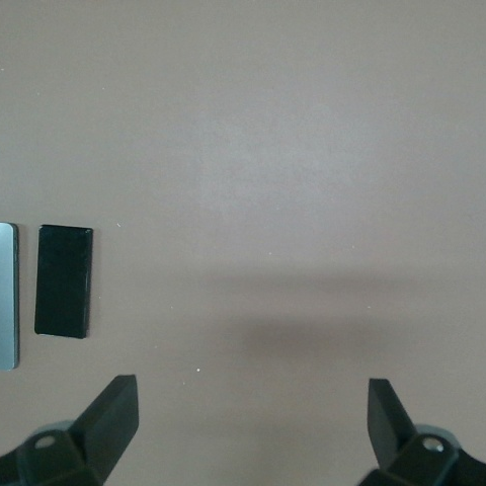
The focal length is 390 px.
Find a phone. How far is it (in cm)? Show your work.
Location: (63, 280)
Opposite edges: (61, 335), (66, 226)
Size in the image = sqrt((66 - 61)**2 + (335 - 226)**2) = 109 px
Real size ~ 15.5 cm
Depth = focal length * real size / size in the image = 390 * 15.5 / 109 = 55.5 cm
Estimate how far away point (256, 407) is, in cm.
56.3
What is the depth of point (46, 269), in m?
0.54
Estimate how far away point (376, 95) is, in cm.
52.1
